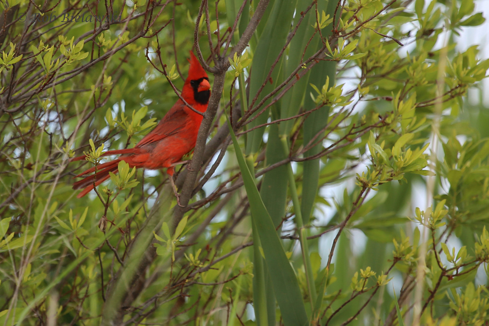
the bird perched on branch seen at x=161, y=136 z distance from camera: 85 cm
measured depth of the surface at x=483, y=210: 77 cm
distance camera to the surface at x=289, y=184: 74 cm
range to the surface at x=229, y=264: 86 cm
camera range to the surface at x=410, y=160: 64 cm
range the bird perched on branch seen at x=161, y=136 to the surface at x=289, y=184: 20 cm
